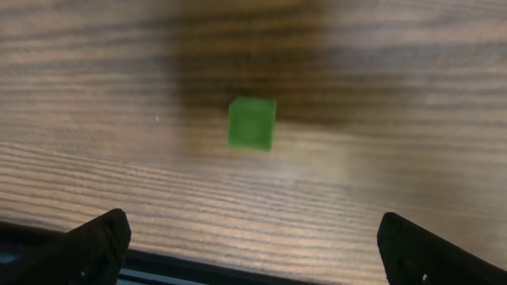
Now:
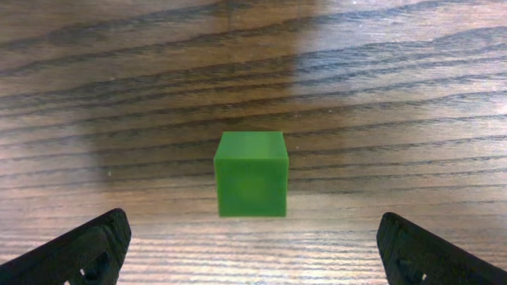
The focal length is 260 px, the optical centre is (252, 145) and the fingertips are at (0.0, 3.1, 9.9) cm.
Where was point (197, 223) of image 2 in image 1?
[212, 163]
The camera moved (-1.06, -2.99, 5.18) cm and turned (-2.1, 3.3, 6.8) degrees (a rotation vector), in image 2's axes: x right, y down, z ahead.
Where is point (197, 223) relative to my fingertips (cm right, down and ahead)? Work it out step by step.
Match in image 1: (212, 163)
Lens distortion: small
Without the rotation = (212, 163) rotated by (2.1, -3.3, -6.8) degrees = (199, 159)
Parallax in y = 159 − 223 = -64 px
Pixels from centre = 159 − 145 = 14 px
Depth = (focal length × move down − pixels from centre × move ahead) ÷ parallax = (260 × (-2.99) − 14 × 5.18) ÷ (-64) = (-777.4 − 72.52) ÷ (-64) = -849.92 ÷ (-64) = 13.3 cm
Right of the camera = (x − centre x) × depth ÷ focal length = (197 − 252) × 13.3 ÷ 260 = -2.8 cm
Down from the camera = (y − centre y) × depth ÷ focal length = (223 − 145) × 13.3 ÷ 260 = 4.0 cm
Offset = (right, down, depth) − fingertips = (-2.8, 4.0, 13.3) − (0.0, 3.1, 9.9) = (-2.8, 0.9, 3.4) cm
Would closing now pinch that exact spot? no
